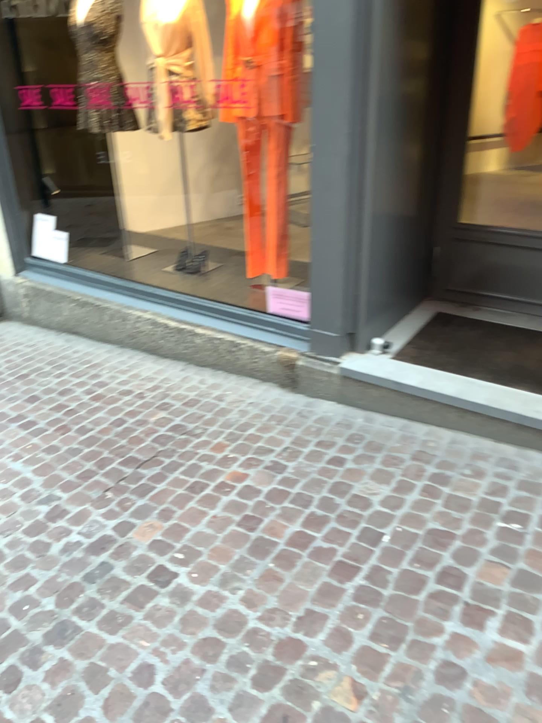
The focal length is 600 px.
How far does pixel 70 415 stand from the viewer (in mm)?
3205

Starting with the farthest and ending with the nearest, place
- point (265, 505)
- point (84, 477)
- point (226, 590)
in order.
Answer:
1. point (84, 477)
2. point (265, 505)
3. point (226, 590)

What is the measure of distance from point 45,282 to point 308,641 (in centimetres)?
323

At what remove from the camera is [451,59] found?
3121 mm

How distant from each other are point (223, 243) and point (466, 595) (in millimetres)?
3620

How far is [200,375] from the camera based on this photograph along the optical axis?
3.49m

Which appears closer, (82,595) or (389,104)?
(82,595)

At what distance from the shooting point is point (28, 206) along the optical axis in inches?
174

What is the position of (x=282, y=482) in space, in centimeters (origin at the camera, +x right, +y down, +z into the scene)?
(5, 54, 251)

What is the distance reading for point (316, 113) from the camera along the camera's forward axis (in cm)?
256

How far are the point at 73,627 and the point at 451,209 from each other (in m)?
2.86

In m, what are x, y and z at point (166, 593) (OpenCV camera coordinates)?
(-0.35, 0.81, 2.02)

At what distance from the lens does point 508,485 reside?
2334 mm

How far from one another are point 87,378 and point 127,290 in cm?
67

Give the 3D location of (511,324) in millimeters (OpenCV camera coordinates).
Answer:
(1329, -159, 3291)

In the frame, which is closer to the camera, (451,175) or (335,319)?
(335,319)

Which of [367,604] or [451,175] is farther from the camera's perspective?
[451,175]

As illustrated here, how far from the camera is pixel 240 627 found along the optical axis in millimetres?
1866

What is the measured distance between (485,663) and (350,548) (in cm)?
59

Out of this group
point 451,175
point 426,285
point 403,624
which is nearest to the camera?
point 403,624

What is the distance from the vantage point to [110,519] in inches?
94.5

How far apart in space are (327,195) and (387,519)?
1417mm

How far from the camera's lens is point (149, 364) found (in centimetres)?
371
